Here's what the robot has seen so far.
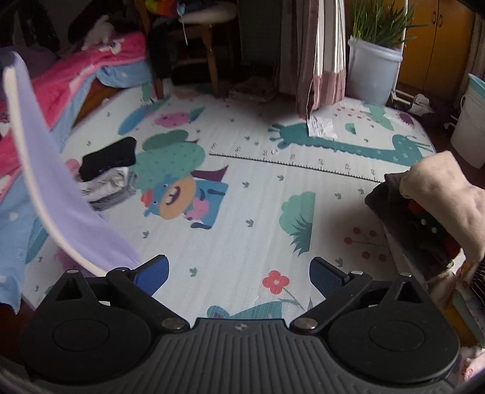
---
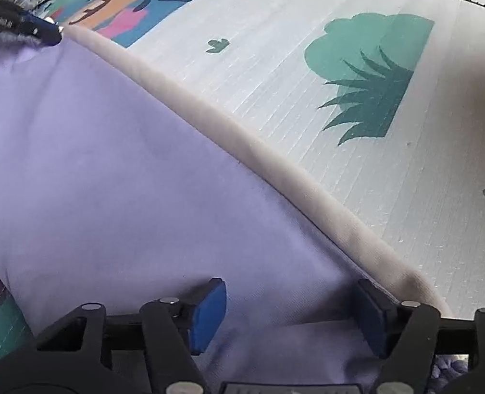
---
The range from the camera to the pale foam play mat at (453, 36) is 11 in.
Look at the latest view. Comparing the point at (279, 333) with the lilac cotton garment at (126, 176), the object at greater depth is the lilac cotton garment at (126, 176).
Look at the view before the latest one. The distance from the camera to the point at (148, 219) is 25 in.
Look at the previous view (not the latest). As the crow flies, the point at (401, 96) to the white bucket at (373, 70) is 13 in.
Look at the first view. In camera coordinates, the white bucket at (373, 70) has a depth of 35 in.
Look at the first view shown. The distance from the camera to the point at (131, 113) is 40 in.
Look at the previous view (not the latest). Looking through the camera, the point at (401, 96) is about 40 in away.
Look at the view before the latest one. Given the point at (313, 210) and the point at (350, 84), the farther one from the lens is the point at (350, 84).
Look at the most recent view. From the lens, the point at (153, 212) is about 7 in away.
